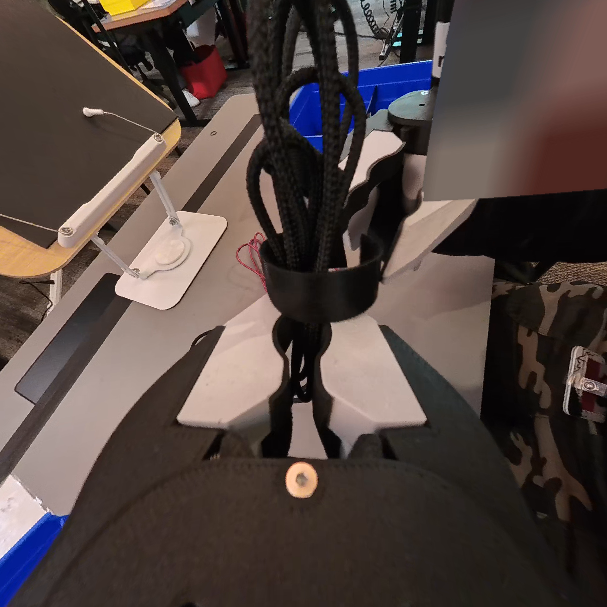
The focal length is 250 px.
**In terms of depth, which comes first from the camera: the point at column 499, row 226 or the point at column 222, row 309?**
the point at column 499, row 226

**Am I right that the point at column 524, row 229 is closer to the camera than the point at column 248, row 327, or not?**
no

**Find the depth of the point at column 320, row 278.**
83 mm

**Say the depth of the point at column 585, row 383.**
255 mm

